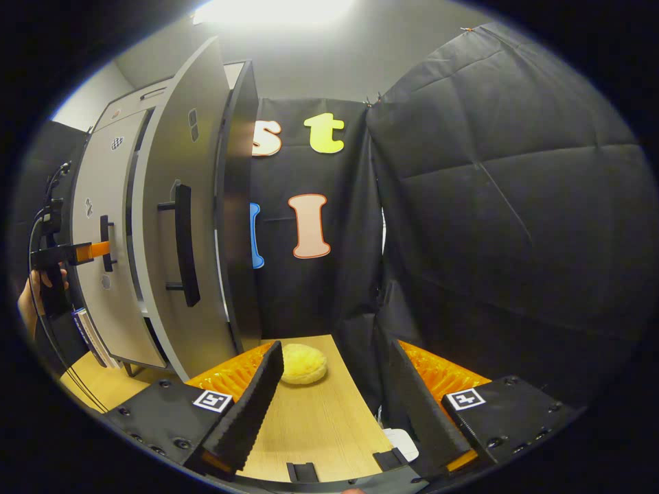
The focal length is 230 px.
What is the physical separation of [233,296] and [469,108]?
2.575 ft

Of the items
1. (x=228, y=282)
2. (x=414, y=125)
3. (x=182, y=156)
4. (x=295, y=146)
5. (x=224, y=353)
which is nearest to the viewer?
(x=182, y=156)

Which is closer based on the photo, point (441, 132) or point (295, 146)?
point (441, 132)

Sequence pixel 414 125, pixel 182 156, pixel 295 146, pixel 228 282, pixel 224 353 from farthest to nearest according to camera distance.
pixel 295 146
pixel 414 125
pixel 228 282
pixel 224 353
pixel 182 156

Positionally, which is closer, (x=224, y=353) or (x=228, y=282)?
(x=224, y=353)

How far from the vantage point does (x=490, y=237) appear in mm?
407

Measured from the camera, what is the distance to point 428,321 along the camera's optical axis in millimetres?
704

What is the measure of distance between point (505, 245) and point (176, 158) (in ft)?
1.960

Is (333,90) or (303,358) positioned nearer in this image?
(303,358)

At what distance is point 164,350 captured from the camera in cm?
16.6

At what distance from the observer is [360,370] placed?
99.1 centimetres

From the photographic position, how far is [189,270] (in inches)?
7.85

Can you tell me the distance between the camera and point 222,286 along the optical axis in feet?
1.333

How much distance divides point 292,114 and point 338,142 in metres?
0.311

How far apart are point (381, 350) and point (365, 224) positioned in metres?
0.694

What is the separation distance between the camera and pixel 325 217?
101.4 cm

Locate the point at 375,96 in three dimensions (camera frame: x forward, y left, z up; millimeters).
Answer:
(1036, -269, 1044)

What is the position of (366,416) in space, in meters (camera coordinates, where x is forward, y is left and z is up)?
(0.402, -0.092, -0.488)

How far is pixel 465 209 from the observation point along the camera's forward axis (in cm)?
47.8

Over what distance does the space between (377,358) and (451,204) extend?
35.16 inches

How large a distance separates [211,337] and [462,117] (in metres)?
0.799

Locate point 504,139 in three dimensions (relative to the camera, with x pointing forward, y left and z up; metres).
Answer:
(0.312, -0.379, 0.271)

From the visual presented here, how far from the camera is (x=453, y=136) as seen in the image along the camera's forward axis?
1.532 feet
